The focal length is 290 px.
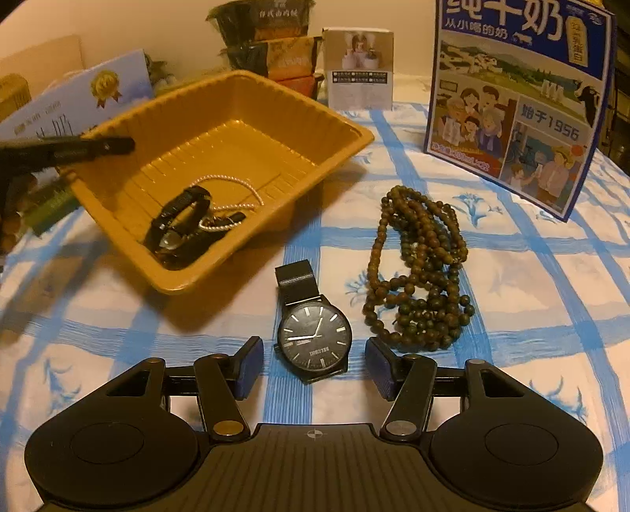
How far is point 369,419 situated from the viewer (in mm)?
140

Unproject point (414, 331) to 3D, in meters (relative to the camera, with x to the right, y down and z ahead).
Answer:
(0.061, 0.036, 0.170)

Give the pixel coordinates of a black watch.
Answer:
(176,221)

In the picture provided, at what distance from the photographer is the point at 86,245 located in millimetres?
271

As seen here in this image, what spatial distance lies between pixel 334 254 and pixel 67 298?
26.0 cm

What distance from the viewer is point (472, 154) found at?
321mm

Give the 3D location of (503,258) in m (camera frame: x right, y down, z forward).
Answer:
(0.167, -0.012, 0.220)

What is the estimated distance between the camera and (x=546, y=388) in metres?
0.13

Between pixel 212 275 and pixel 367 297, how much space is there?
12.0 centimetres

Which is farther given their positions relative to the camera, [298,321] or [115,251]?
[115,251]

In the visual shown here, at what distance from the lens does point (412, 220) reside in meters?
0.23

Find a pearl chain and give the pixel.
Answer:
(236, 185)

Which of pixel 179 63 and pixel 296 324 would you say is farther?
pixel 179 63

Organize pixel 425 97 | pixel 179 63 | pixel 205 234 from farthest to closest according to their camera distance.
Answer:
pixel 179 63
pixel 425 97
pixel 205 234

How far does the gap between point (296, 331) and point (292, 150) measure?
0.26m

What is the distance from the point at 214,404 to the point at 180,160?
0.31m

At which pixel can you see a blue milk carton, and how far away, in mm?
[516,99], 234 mm

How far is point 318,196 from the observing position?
0.969 ft

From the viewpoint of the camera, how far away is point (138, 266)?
0.496 ft

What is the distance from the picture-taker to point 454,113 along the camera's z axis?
0.31 meters
